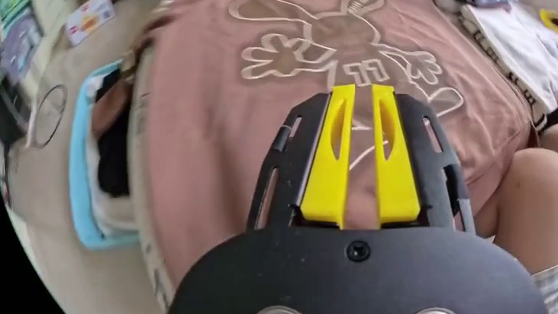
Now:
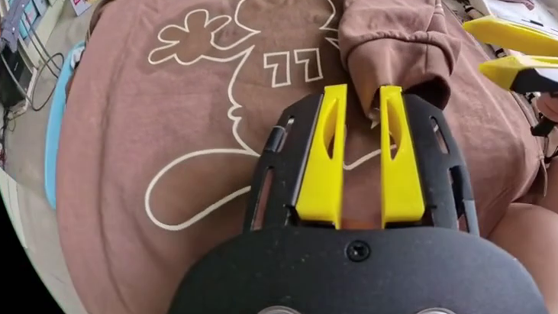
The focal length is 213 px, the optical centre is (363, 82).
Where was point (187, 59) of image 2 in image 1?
[285, 72]
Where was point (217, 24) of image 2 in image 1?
[296, 45]
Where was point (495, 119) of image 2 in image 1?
[494, 96]
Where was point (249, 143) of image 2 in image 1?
[359, 121]
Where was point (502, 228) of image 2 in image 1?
[513, 164]
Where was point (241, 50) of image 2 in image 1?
[326, 63]
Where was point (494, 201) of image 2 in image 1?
[504, 146]
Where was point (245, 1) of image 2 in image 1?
[309, 27]
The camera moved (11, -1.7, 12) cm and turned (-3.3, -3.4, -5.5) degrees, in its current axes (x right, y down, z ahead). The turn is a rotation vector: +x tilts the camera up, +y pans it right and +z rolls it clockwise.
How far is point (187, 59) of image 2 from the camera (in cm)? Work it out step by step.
Same point in image 1: (285, 72)
Lens distortion: too large to triangulate
Depth ≈ 20.2 cm
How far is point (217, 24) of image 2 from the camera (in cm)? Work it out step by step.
Same point in image 1: (296, 45)
Lens distortion: too large to triangulate
Depth ≈ 24.6 cm
